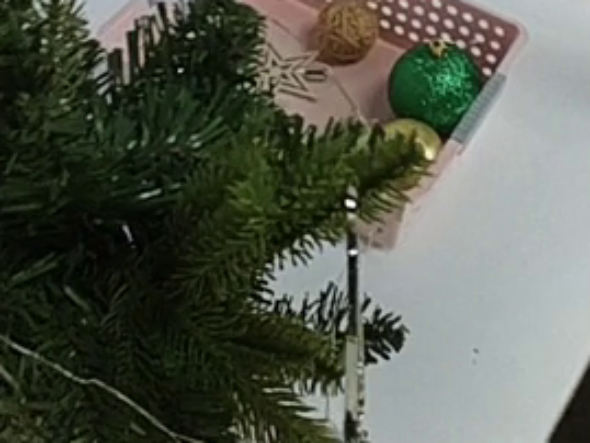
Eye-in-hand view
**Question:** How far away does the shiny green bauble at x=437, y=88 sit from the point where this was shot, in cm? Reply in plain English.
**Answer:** Along the camera's viewing axis, the shiny green bauble at x=437, y=88 is 55.6 centimeters out.

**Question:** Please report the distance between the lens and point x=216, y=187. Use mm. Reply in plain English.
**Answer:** The estimated depth of point x=216, y=187 from the camera is 193 millimeters.

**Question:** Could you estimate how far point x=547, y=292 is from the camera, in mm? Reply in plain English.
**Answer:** The camera sees point x=547, y=292 at a depth of 542 millimeters.

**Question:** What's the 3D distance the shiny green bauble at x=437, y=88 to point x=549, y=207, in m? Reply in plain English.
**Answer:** The shiny green bauble at x=437, y=88 and point x=549, y=207 sit about 0.136 meters from each other.

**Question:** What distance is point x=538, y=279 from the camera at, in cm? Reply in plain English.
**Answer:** Point x=538, y=279 appears at a camera distance of 54.9 centimeters.

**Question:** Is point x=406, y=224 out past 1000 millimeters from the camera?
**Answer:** No

